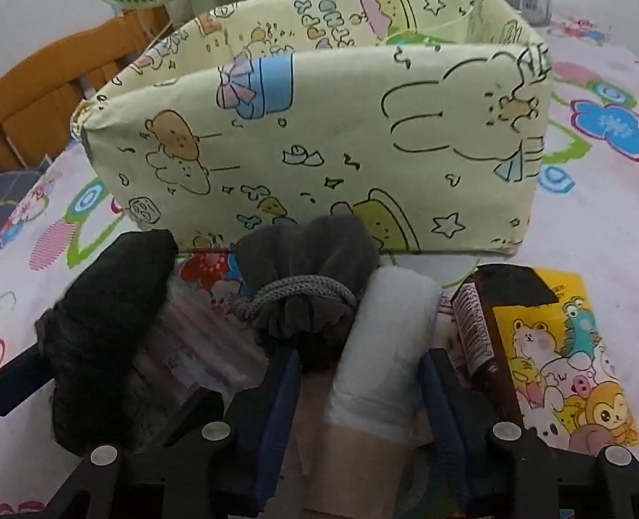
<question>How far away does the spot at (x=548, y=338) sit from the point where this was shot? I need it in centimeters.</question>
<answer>10.0</answer>
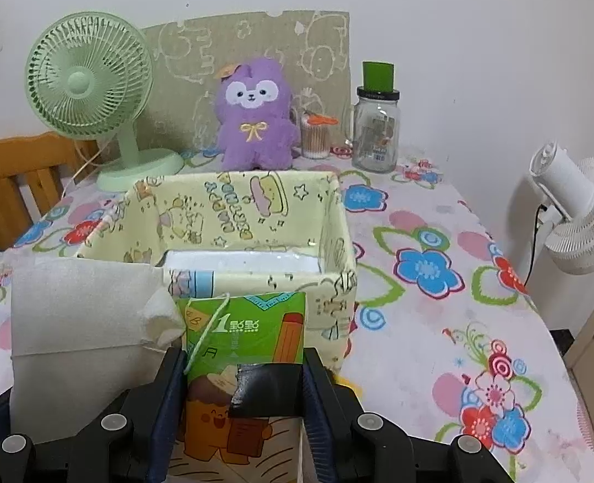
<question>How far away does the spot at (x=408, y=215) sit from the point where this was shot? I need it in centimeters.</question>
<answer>44.4</answer>
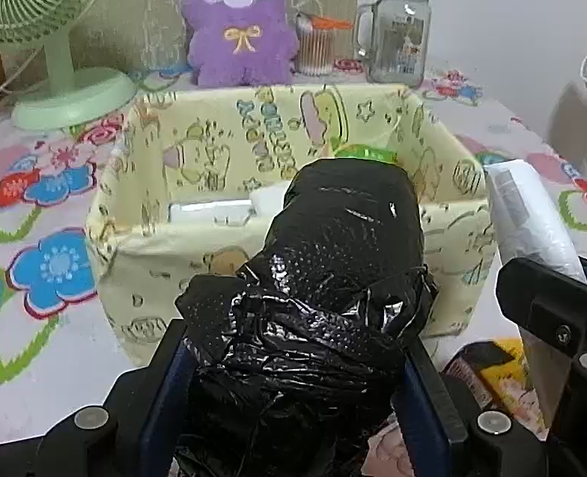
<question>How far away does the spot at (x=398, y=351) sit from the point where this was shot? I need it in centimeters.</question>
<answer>9.9</answer>
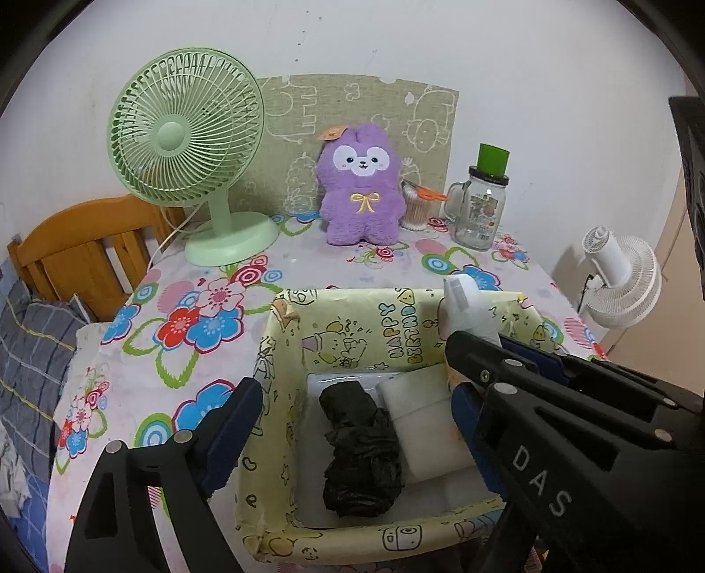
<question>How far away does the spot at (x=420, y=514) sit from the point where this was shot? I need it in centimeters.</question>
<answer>14.7</answer>
